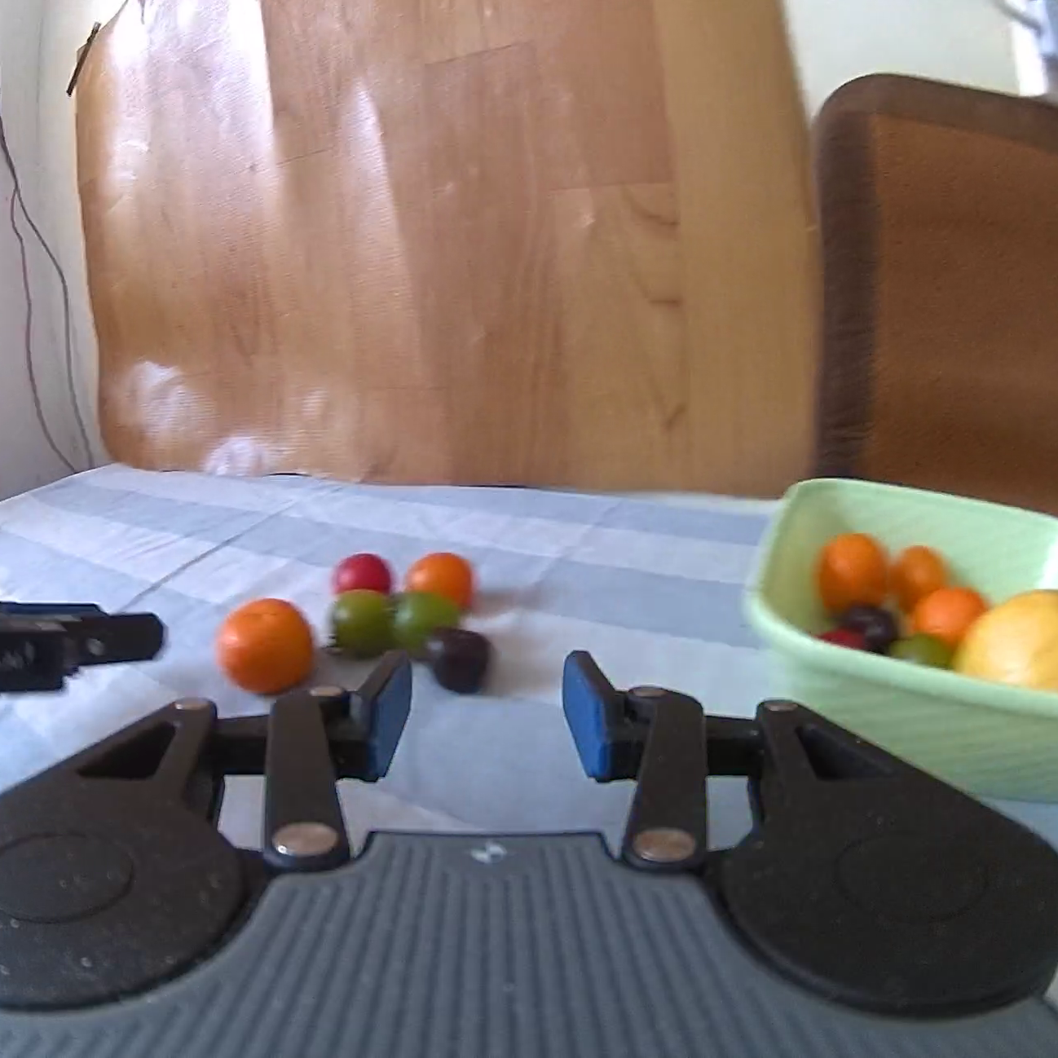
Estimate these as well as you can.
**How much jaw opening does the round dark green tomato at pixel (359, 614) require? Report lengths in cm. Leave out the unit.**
2.7

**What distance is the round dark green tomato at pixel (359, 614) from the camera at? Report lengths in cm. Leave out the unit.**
24.6

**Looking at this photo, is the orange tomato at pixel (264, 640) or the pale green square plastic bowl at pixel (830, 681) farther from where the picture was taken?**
orange tomato

